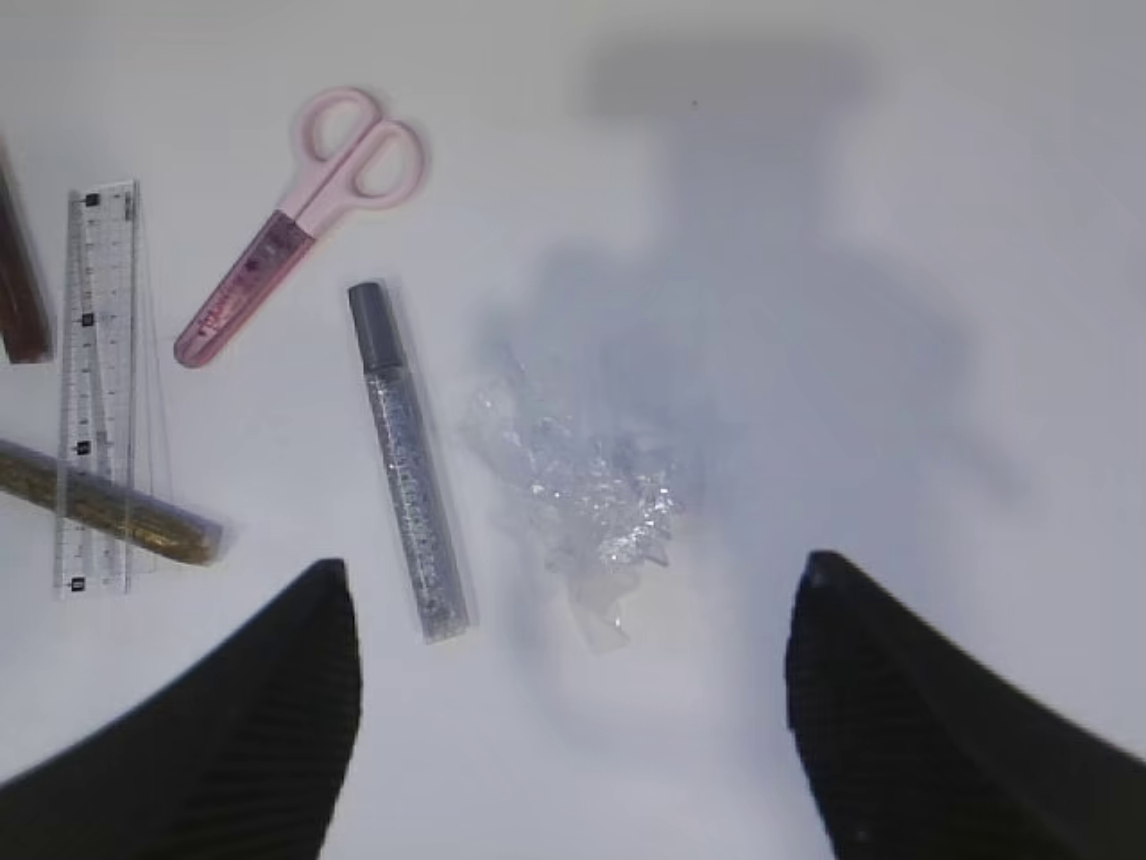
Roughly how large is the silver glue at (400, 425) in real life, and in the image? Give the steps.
Physical size ≈ 13.0 cm
Edge pixels: (367, 281), (450, 636)
Size in the image = √((450 − 367)² + (636 − 281)²) = 365 px
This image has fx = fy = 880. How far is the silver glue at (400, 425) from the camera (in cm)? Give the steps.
Distance from the camera = focal length × physical size / size in the image = 880 × 13.0 / 365 = 31.3 cm
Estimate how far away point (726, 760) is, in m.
0.294
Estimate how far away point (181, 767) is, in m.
0.071
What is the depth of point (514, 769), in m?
0.305
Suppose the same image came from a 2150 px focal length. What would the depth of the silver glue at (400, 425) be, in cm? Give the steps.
Distance from the camera = focal length × physical size / size in the image = 2150 × 13.0 / 365 = 76.6 cm
